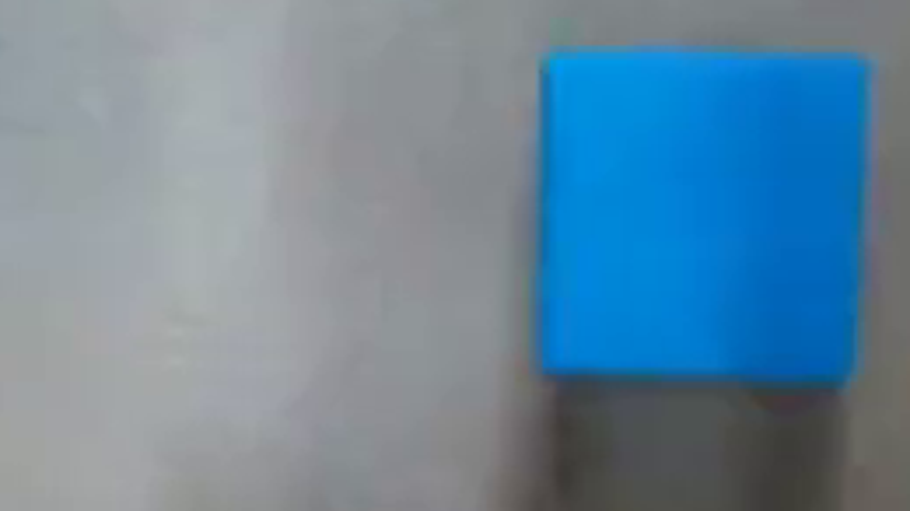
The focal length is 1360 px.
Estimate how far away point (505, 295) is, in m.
0.182
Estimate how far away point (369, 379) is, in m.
0.183
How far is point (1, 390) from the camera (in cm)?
18.4
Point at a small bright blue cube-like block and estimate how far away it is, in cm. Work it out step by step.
Pixel: (705, 169)
Opposite edges: (699, 374), (707, 49)
Span in the image = √((707 − 699)² + (374 − 49)²) = 325 px
True span ≈ 3.4 cm
Depth = focal length × true span / span in the image = 1360 × 3.4 / 325 = 14.2 cm
